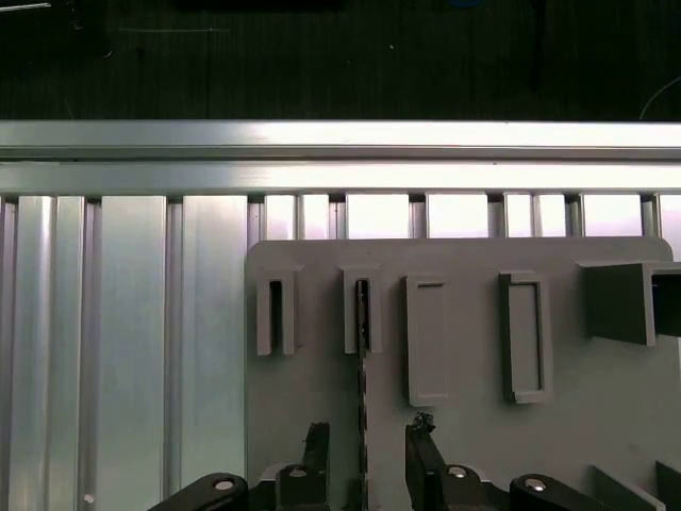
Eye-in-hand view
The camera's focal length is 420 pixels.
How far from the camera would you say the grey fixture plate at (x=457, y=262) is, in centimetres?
20.0 centimetres

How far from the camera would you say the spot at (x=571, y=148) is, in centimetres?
21.1 centimetres

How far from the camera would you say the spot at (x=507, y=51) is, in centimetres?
106.6 centimetres

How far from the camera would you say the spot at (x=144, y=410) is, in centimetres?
19.8 centimetres

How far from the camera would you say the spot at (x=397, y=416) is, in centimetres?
19.6 centimetres

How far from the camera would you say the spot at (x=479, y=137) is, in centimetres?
20.9 centimetres

